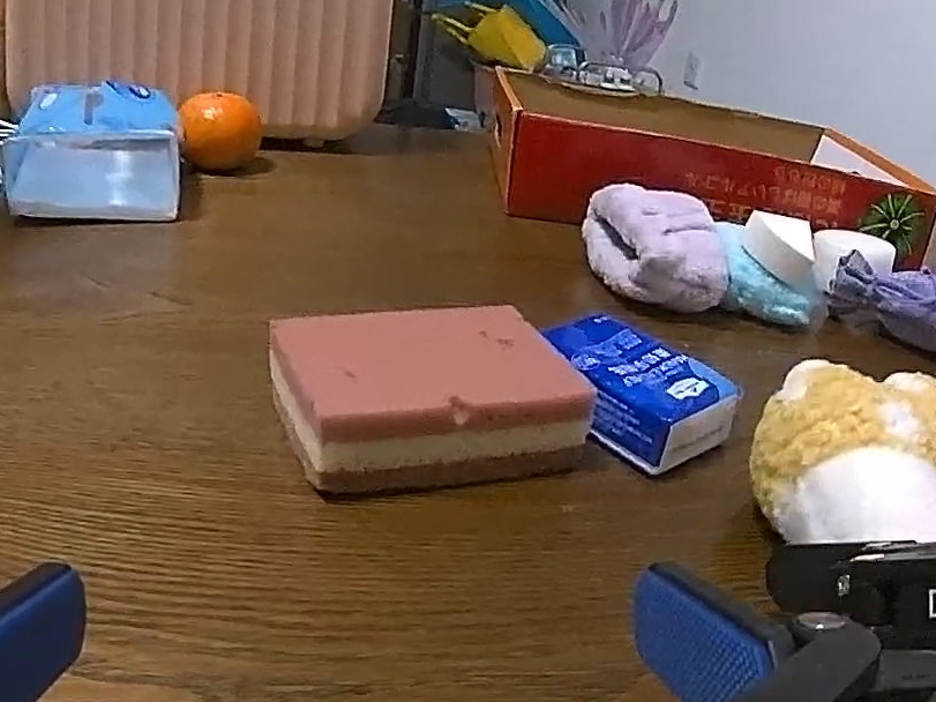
Q: If a cloth is pulled across the picture starting from the right edge, which gets covered first: the orange at 223,132 or the pink layered sponge at 434,397?
A: the pink layered sponge
Q: If the camera had to dodge the orange at 223,132, which way should it dodge, right or left?
A: right
Q: If the image were flipped top-to-bottom, would the blue tissue pack at 665,408 lie to the right or left of the pink layered sponge at 434,397?
A: right
Q: Treated as a south-up map, would the pink layered sponge at 434,397 lie to the north of the orange at 223,132?
A: yes
Q: Would a gripper starting at the right edge of the image have more or less risk of hitting the light blue cloth at 755,293 than one at the left edge?
A: more
